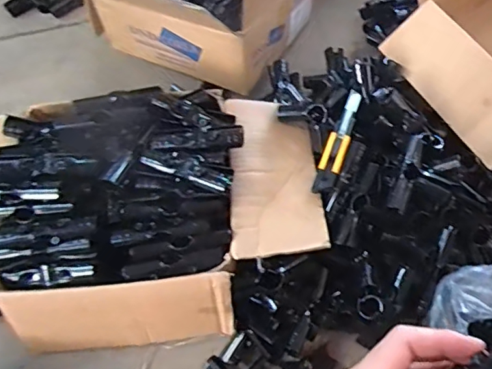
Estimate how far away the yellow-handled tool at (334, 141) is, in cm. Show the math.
Edges: (357, 91), (320, 193)
Actual size across the line of sight ≈ 17.3 cm
Size in the image = sqrt((357 - 320)^2 + (193 - 91)^2) = 109 px
Focal length ≈ 490 px
Distance from the camera = focal length * actual size / size in the image = 490 * 17.3 / 109 = 77.8 cm
